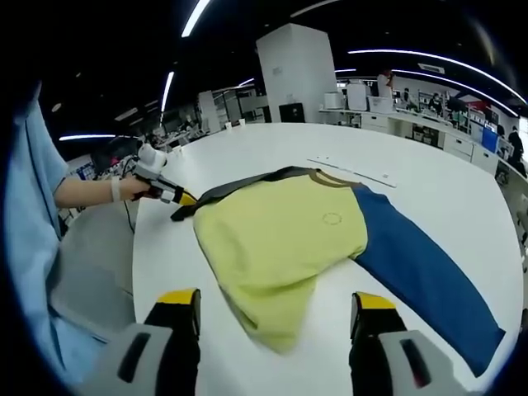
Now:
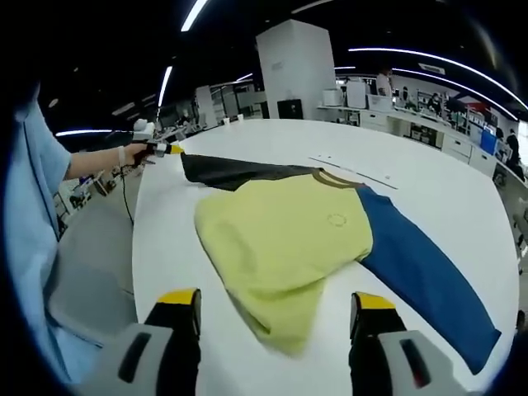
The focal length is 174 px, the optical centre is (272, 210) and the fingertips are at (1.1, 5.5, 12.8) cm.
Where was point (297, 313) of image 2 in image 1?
[287, 310]
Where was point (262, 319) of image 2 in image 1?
[251, 315]
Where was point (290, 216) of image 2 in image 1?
[285, 216]
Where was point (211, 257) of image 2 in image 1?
[207, 256]
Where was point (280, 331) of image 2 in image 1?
[267, 326]
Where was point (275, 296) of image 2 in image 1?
[265, 293]
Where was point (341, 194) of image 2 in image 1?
[337, 193]
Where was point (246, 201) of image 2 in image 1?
[243, 203]
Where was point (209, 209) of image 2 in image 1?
[207, 212]
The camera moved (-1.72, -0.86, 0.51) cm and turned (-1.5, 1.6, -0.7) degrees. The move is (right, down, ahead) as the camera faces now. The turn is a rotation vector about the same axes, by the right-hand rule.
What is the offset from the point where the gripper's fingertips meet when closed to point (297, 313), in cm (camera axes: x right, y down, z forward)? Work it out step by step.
Match in image 1: (287, 310)
Lens distortion: too large to triangulate
Depth ~ 16.8 cm
Right of the camera ~ 2.8 cm
Down from the camera ~ 11.5 cm
From the fingertips = (right, down, depth) - fingertips = (2.8, 11.5, 16.8) - (1.1, 5.5, 12.8) = (1.7, 6.0, 4.0) cm
Is that point where the fingertips would close? no
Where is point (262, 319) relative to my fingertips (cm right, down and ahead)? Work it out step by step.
Match in image 1: (251, 315)
Lens distortion: too large to triangulate
Depth ~ 15.5 cm
Right of the camera ~ -1.1 cm
Down from the camera ~ 11.3 cm
From the fingertips = (right, down, depth) - fingertips = (-1.1, 11.3, 15.5) - (1.1, 5.5, 12.8) = (-2.2, 5.8, 2.7) cm
Is that point where the fingertips would close? no
